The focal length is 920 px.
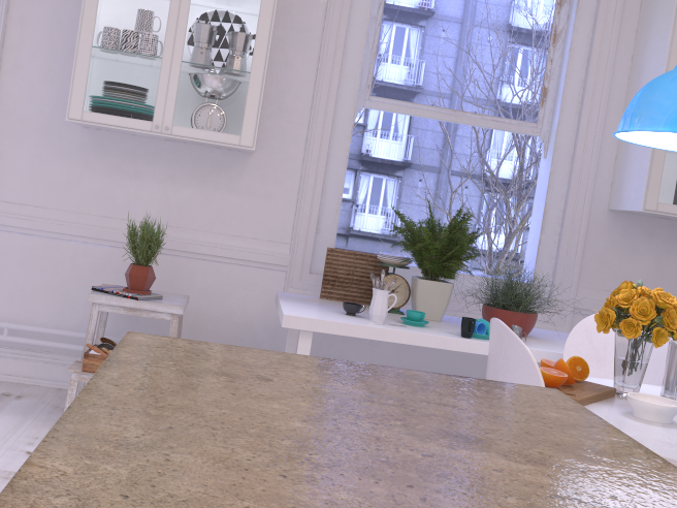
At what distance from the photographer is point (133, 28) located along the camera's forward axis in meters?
3.92

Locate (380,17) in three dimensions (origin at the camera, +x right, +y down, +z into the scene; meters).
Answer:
(0.21, -1.19, 4.56)

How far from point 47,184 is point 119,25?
88 centimetres

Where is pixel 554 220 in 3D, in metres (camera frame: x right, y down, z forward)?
(1.09, -0.17, 4.62)

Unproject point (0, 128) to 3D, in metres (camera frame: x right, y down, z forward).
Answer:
(-1.59, -0.59, 4.28)

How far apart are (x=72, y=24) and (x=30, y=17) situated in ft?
0.64

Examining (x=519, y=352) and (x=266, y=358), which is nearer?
(x=266, y=358)

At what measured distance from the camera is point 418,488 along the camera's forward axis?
0.79m

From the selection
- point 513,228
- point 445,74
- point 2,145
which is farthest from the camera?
point 513,228

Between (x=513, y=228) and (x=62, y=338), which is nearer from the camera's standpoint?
(x=62, y=338)

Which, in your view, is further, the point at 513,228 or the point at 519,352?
the point at 513,228

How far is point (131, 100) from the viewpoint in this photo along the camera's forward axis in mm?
3943

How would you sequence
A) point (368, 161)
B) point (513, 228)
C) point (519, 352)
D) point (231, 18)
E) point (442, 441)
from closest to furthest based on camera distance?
point (442, 441)
point (519, 352)
point (231, 18)
point (513, 228)
point (368, 161)

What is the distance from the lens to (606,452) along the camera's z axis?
1037mm

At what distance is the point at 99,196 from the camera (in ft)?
14.3

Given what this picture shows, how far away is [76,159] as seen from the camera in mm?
4323

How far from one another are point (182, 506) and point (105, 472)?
8 centimetres

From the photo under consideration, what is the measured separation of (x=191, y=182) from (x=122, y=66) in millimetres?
691

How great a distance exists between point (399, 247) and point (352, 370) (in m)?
6.63

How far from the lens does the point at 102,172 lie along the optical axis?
4341mm

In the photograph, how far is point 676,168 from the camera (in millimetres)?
4220

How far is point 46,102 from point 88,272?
2.69 feet

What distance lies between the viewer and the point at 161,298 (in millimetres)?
3977
